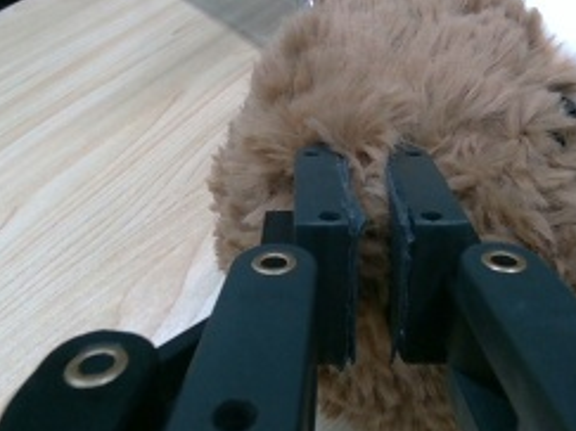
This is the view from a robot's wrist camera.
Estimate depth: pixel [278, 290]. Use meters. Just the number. 0.073
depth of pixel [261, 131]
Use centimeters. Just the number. 12.0
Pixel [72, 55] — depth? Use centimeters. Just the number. 37.6
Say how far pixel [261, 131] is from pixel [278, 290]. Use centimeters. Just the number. 5.6
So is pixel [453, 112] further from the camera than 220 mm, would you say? Nope
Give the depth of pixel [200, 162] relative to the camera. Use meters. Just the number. 0.274
